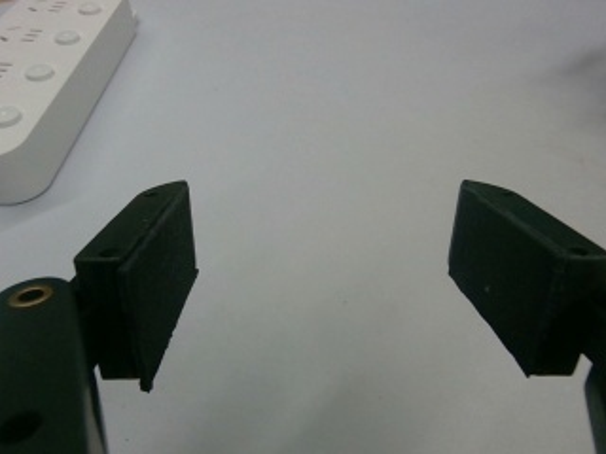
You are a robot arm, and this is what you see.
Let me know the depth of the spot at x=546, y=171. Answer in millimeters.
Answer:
262 mm
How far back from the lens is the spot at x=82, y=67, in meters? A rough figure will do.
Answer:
0.24 m
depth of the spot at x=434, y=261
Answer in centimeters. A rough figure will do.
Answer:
21 cm
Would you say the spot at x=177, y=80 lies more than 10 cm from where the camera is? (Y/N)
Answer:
Y
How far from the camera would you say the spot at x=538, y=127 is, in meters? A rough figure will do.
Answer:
0.29 m
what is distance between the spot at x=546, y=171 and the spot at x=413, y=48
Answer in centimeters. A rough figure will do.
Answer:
16 cm
